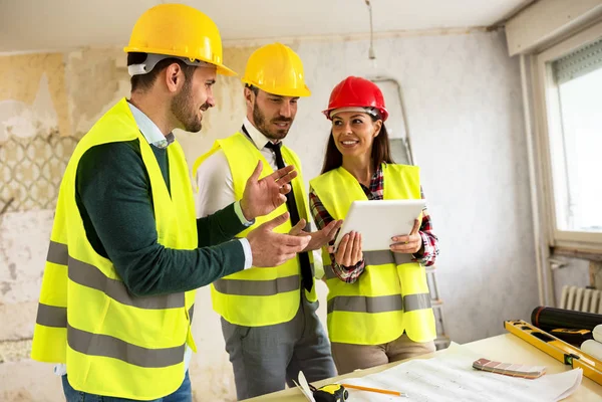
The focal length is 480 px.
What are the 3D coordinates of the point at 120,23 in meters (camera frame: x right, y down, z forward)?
(-1.30, -1.28, 3.50)

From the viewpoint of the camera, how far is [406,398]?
4.12ft

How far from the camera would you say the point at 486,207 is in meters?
4.14

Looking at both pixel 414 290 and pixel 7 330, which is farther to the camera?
pixel 7 330

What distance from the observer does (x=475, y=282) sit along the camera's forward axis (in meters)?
4.11

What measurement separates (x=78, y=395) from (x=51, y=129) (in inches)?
127

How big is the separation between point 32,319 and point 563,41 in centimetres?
467

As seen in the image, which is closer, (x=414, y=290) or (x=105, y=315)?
(x=105, y=315)

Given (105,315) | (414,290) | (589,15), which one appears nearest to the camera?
(105,315)

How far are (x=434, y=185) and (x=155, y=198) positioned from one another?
320cm

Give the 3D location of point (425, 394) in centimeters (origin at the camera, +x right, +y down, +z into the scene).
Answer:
(33, 51, 127)

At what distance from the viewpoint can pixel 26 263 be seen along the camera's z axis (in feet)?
12.7

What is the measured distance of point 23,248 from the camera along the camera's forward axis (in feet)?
12.7

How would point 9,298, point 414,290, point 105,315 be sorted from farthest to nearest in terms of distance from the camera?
1. point 9,298
2. point 414,290
3. point 105,315

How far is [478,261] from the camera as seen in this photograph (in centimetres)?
412

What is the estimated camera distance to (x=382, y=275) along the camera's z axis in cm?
187

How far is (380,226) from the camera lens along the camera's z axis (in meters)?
1.74

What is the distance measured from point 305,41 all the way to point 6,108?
8.15ft

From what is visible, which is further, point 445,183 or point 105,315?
point 445,183

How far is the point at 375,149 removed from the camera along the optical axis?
2.12 m

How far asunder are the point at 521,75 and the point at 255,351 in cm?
346

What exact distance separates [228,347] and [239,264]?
0.75 m

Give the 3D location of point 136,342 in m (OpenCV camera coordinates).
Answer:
(-0.42, 0.36, 1.24)
